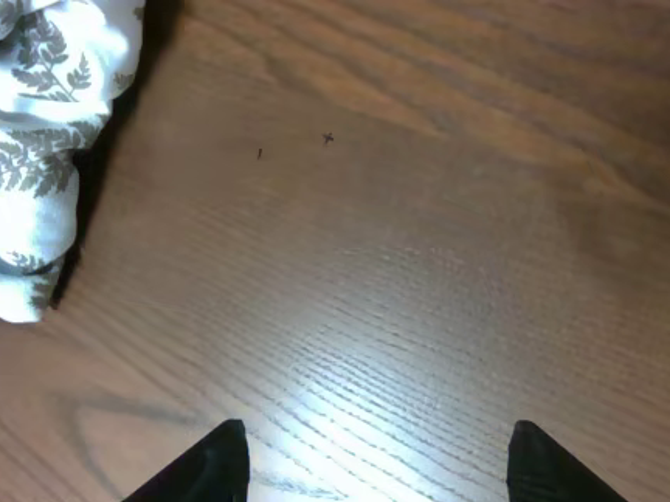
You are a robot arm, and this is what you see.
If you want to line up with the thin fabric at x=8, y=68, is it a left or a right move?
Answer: left
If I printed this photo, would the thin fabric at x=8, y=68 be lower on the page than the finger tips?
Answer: no
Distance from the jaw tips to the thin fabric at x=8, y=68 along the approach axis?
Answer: roughly 21.0 cm
